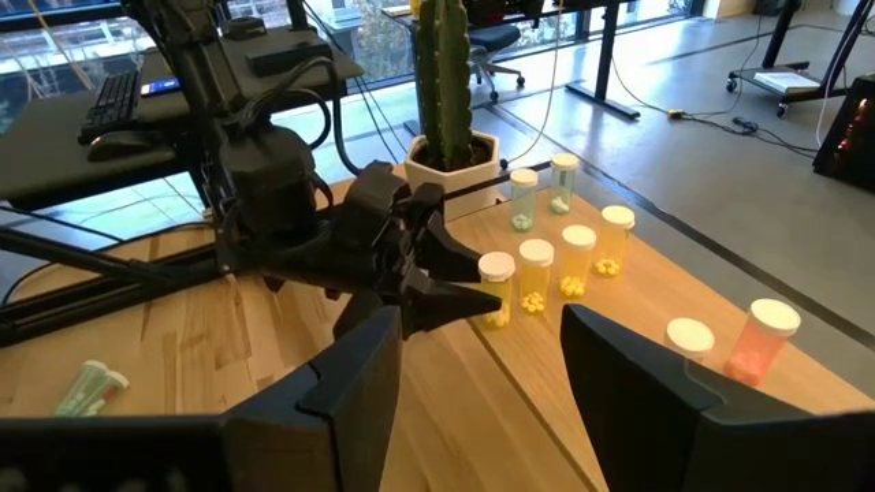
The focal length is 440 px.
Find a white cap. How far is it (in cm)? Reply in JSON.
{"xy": [496, 265], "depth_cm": 33.1}
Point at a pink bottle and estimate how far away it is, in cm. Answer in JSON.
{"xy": [773, 323], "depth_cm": 27.0}
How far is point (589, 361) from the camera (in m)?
0.09
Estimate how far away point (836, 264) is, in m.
1.76
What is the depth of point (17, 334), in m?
0.58
